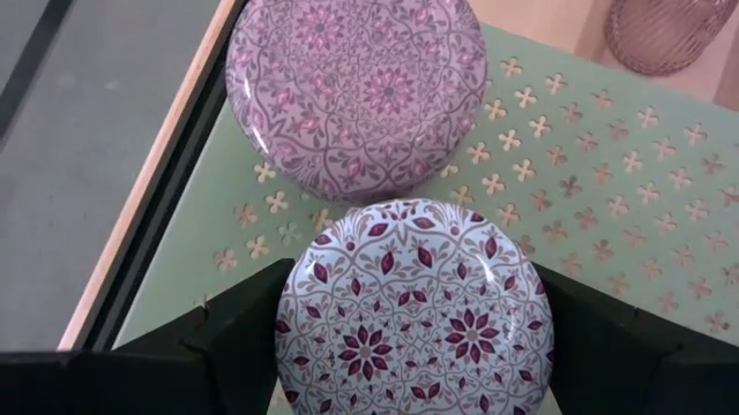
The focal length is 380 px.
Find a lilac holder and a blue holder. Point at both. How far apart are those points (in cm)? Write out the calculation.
Lilac holder: pixel (357, 92), depth ≈ 8.2 cm
Blue holder: pixel (415, 306), depth ≈ 7.7 cm
Offset in the image plane ≈ 4.7 cm
Depth offset = 8.2 - 7.7 = 0.5 cm
Distance = √(offset in the image plane² + depth offset²) = √(4.7² + 0.5²) = 4.7 cm
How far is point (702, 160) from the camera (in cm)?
13.6
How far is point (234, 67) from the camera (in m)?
0.083
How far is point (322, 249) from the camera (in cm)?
7.9
